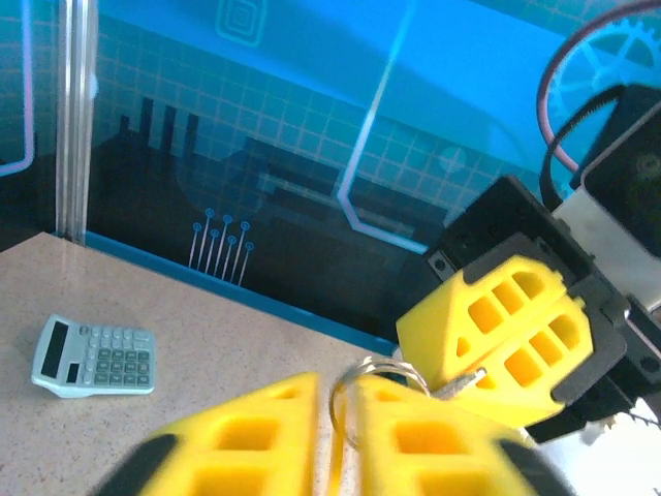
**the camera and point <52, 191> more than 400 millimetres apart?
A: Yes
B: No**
A

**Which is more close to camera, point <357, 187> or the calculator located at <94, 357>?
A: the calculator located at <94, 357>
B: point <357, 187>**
A

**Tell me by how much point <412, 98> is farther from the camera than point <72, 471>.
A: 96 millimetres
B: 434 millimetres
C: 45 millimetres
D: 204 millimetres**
D

